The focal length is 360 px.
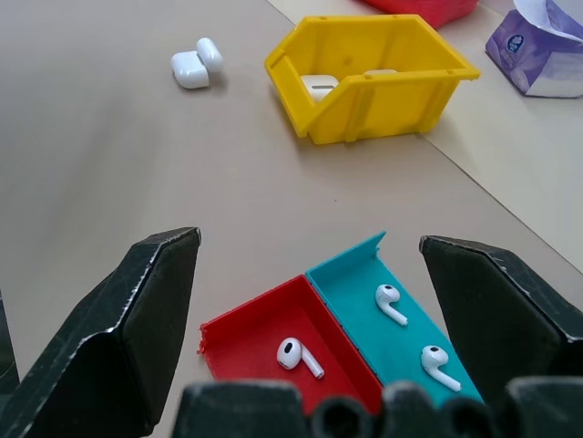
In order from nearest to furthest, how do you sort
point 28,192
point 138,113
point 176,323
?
1. point 176,323
2. point 28,192
3. point 138,113

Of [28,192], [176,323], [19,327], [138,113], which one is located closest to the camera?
[176,323]

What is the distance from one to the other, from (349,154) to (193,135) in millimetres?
150

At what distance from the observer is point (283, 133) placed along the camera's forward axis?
14.11 inches

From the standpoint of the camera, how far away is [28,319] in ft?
0.720

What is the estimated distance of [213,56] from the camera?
0.377 metres

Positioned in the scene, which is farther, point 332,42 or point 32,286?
point 332,42

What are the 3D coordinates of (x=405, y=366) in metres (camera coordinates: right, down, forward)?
(0.076, 0.095, 0.228)

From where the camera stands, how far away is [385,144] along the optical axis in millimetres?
369

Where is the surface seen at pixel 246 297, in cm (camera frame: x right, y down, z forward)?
(-2.7, 5.5, 24.5)

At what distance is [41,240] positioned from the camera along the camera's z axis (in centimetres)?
25.3

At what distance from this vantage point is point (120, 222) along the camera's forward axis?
0.271m

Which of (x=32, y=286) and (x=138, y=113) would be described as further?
(x=138, y=113)

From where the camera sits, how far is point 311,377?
21.6 centimetres

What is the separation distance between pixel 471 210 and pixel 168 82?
0.334 m

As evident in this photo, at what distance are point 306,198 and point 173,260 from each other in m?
0.235

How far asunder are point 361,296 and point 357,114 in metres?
0.163

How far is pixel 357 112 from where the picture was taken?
32.1cm

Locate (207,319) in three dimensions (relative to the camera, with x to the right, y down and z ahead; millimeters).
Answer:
(-51, 66, 231)

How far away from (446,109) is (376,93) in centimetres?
15.9

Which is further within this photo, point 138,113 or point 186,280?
point 138,113

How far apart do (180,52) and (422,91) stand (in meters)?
0.259

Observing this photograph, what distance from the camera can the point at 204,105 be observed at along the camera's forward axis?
0.371 metres
